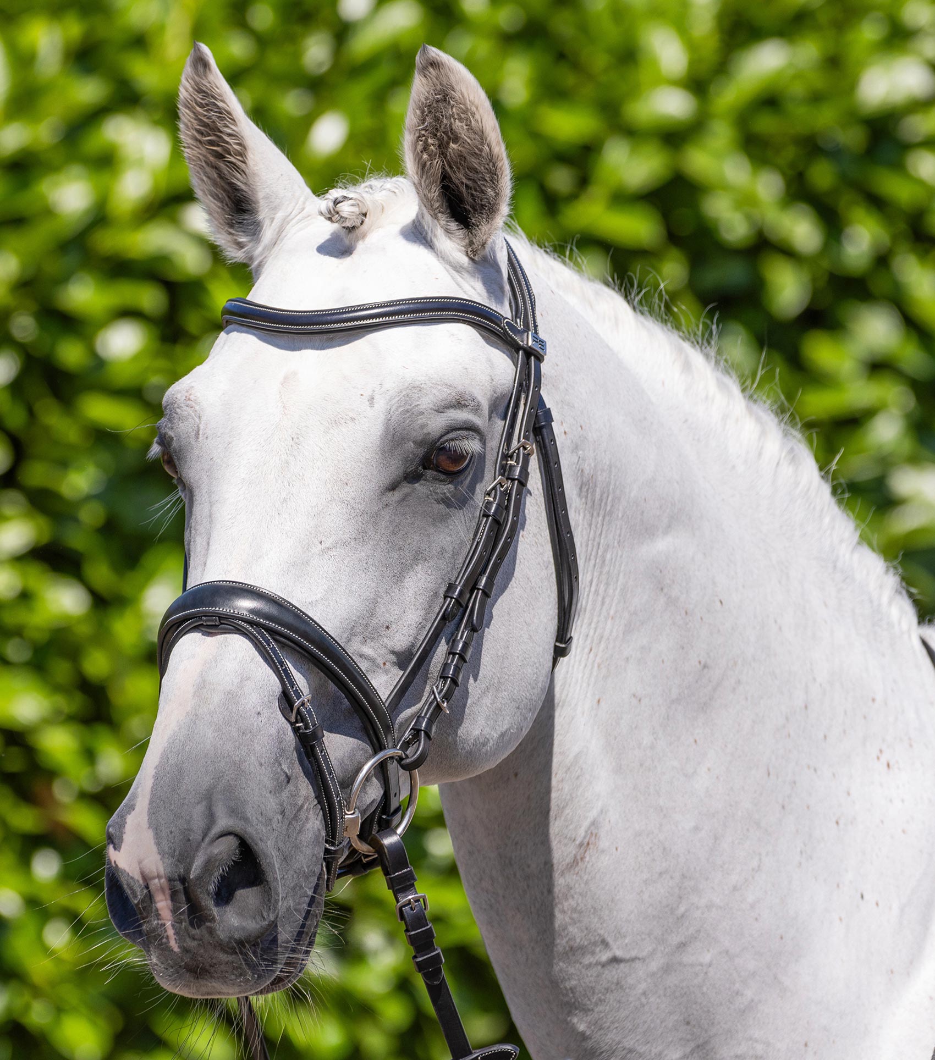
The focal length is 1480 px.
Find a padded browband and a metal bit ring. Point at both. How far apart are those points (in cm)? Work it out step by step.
Padded browband: pixel (379, 317), depth ≈ 98.9 cm
Metal bit ring: pixel (356, 794), depth ≈ 95.3 cm
Difference across the image ≈ 31.4 cm
Depth difference = 98.9 - 95.3 = 3.6 cm
Straight-line distance = √(difference across the image² + depth difference²) = √(31.4² + 3.6²) = 31.6 cm
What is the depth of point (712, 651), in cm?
112.4
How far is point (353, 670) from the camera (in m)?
0.944
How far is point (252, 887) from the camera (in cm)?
91.0
